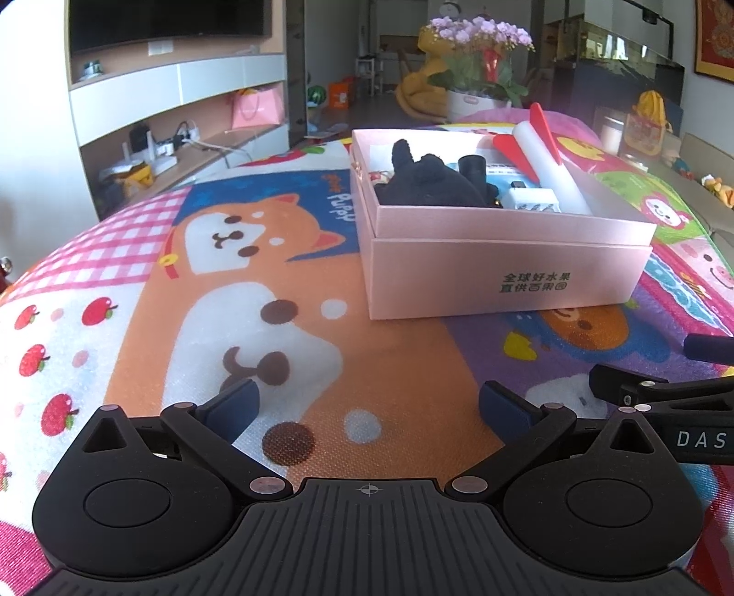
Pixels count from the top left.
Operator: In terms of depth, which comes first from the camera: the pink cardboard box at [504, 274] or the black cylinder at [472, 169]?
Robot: pink cardboard box
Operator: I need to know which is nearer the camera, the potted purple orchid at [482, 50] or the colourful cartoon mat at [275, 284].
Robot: colourful cartoon mat
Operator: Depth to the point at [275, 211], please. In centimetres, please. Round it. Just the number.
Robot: 30
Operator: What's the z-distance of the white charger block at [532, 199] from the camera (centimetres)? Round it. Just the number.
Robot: 23
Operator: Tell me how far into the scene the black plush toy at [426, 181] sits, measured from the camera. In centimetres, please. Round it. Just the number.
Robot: 20
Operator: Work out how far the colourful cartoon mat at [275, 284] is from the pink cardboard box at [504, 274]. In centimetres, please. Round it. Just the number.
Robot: 14
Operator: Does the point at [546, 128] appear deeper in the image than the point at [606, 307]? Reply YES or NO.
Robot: YES
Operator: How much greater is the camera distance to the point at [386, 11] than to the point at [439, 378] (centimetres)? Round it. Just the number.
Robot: 409
